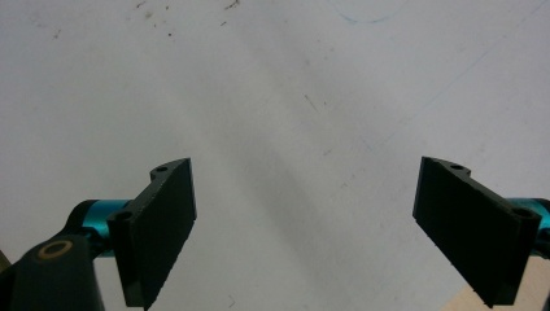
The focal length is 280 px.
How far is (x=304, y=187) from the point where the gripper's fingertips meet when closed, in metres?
0.10

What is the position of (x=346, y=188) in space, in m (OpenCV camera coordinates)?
(0.055, 0.025, 0.212)

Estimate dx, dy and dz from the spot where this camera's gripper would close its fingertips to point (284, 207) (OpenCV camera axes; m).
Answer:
(-0.001, 0.033, 0.097)

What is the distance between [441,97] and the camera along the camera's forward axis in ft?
0.72

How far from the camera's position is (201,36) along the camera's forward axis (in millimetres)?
212

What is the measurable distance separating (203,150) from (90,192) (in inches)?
3.38

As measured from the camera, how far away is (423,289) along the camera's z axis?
8.29 inches

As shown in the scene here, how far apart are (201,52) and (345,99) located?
0.12m

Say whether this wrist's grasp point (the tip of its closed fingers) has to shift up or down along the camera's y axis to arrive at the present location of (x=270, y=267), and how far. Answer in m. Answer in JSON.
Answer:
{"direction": "down", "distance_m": 0.076}

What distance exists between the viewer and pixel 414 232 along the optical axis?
213 mm

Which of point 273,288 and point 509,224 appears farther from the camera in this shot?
point 273,288

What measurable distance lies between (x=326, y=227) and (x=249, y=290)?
0.07 m

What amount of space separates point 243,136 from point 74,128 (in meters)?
0.12

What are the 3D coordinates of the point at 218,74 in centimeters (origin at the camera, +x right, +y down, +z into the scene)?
(-4.2, -6.1, 21.2)

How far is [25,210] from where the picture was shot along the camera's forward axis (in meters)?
0.20

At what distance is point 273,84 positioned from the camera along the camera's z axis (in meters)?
0.21

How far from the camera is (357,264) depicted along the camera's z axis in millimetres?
209

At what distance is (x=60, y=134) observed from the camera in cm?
20.3

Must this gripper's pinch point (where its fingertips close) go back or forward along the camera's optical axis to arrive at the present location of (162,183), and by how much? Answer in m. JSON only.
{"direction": "back", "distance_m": 0.032}

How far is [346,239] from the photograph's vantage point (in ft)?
0.69

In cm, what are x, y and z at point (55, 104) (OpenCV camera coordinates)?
(-16.0, -3.7, 20.3)

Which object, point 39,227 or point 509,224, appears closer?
point 509,224

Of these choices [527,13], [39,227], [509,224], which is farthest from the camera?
[527,13]

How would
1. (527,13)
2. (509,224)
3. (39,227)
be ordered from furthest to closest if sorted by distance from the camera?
(527,13)
(39,227)
(509,224)

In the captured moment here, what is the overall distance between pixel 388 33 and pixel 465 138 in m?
0.10
